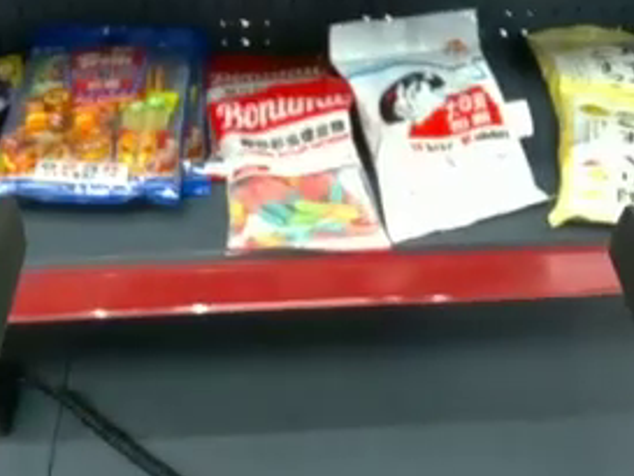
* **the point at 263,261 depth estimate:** 58cm.
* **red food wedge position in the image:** No red food wedge in view.
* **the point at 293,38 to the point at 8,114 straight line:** 29cm.
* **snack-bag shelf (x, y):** 221,275
